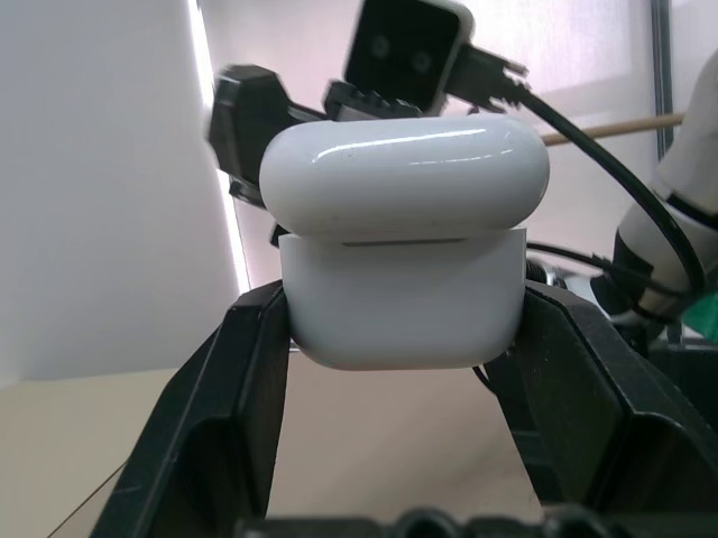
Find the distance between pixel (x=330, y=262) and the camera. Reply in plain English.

The distance between the lens and pixel (x=330, y=262) is 8.7 centimetres.

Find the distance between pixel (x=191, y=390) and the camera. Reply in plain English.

The distance between the lens and pixel (x=191, y=390) is 6.3 centimetres.

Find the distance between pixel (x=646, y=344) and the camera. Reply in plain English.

The distance between the lens and pixel (x=646, y=344) is 30.9 centimetres.

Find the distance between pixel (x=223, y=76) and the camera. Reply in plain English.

The distance between the lens and pixel (x=223, y=76) is 15.8 centimetres.

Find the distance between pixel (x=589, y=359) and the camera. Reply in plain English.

The distance between the lens and pixel (x=589, y=359) is 6.6 centimetres.

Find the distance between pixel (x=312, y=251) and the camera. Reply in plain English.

The distance between the lens and pixel (x=312, y=251) is 8.6 centimetres.

